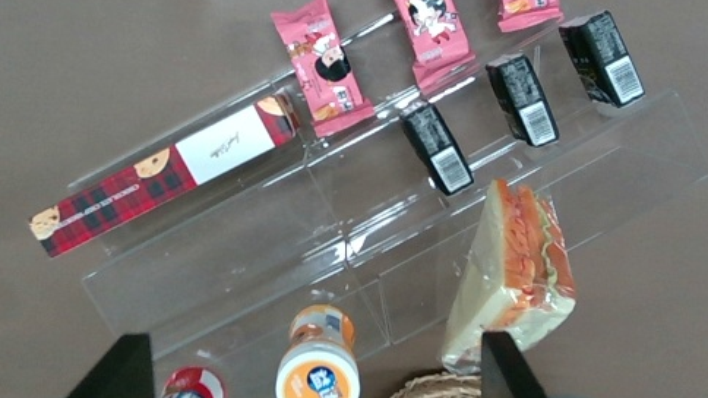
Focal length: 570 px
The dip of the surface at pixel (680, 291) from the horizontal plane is 0°.
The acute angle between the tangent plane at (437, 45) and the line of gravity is 85°.
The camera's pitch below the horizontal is 78°.
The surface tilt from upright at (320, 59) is 89°.
